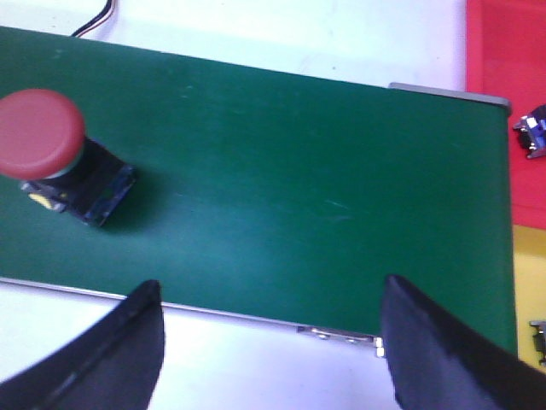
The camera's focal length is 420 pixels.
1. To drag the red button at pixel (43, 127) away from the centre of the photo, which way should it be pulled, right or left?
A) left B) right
A
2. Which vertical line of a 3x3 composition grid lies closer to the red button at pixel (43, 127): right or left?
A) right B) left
B
